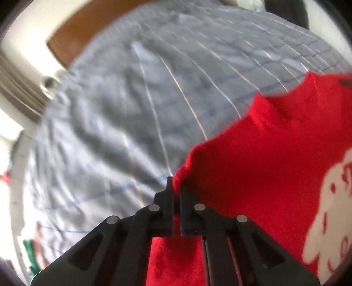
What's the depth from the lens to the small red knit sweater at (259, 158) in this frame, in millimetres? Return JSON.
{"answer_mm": 119}
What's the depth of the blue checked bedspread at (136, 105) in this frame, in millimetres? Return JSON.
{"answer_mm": 220}
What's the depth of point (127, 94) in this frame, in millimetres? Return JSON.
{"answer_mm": 245}
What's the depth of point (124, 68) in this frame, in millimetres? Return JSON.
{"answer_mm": 322}
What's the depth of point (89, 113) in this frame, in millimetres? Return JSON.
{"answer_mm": 272}
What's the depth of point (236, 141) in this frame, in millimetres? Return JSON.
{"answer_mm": 134}
